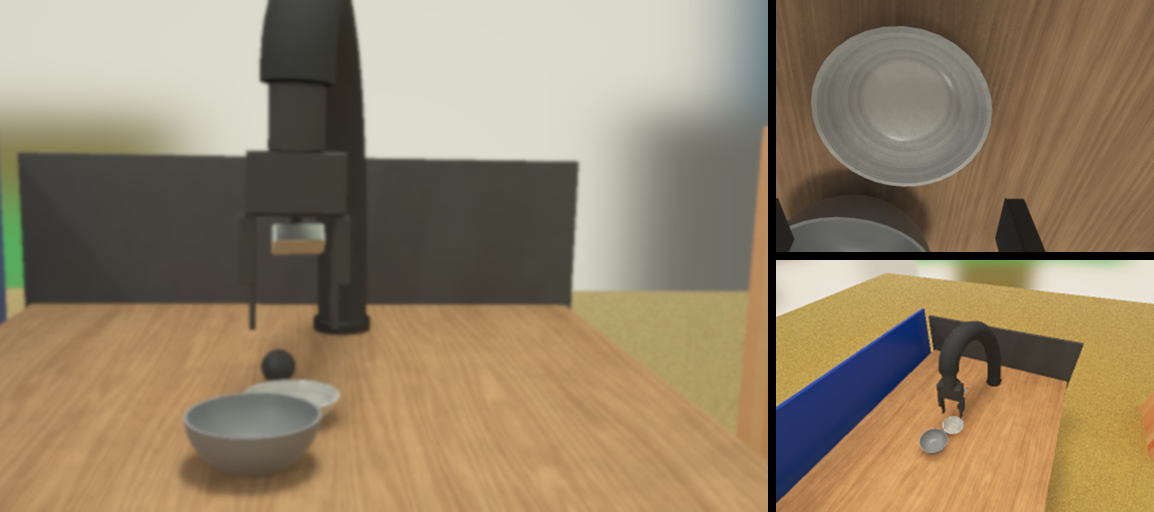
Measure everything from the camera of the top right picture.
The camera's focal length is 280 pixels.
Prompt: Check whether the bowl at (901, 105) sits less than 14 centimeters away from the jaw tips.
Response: yes

